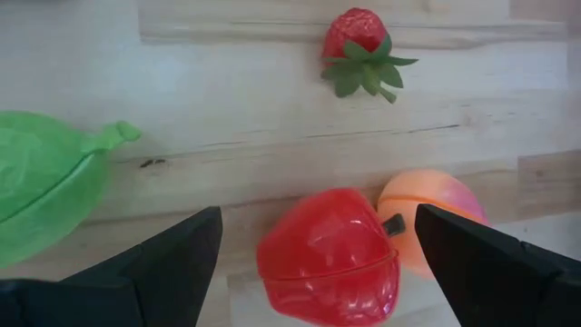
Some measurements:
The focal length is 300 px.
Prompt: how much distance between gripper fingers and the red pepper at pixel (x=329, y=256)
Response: 15 millimetres

